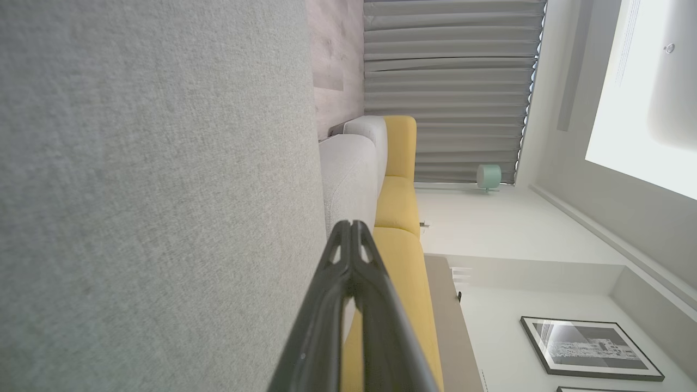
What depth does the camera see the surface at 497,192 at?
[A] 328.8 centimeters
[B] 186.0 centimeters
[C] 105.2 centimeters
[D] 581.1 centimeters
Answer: [A] 328.8 centimeters
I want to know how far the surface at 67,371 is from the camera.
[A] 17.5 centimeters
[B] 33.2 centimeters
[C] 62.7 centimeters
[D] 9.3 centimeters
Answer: [D] 9.3 centimeters
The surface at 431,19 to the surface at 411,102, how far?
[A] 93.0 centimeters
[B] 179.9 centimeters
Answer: [A] 93.0 centimeters
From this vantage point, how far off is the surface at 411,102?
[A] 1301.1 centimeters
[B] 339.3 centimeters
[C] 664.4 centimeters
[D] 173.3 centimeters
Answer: [B] 339.3 centimeters
